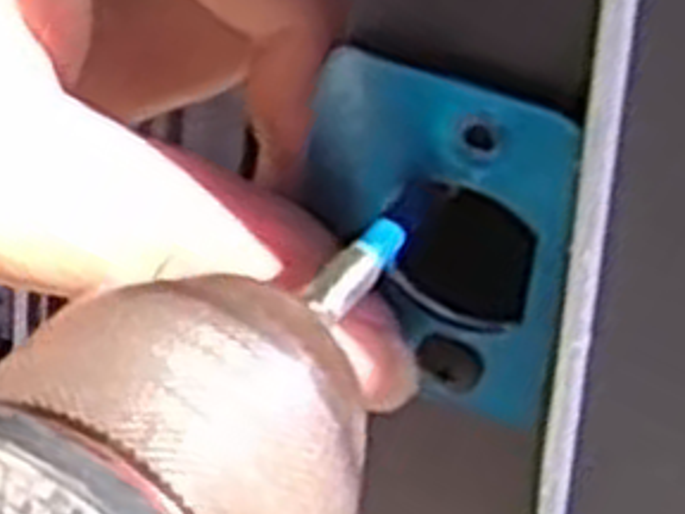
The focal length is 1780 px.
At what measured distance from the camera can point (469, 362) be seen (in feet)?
0.79

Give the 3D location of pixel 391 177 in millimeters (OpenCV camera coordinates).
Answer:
(6, -10, 227)

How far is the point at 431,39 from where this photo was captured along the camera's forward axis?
8.49 inches

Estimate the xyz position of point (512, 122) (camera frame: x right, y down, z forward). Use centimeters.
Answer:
(2.0, -1.6, 21.3)

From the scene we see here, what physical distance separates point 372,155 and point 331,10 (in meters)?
0.02

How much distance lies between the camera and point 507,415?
0.803 feet

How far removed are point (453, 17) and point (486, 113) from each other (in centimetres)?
1.2

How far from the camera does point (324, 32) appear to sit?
0.22 m

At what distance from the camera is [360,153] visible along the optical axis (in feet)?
0.75

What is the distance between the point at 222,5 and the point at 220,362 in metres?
0.08

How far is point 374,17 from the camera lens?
0.714 feet

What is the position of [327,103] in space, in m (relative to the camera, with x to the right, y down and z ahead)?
(-0.002, -0.019, 0.225)

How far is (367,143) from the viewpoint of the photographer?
0.23 meters

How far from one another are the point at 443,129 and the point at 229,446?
0.07 metres

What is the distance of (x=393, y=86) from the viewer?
21.7cm

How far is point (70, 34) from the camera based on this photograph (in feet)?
0.75
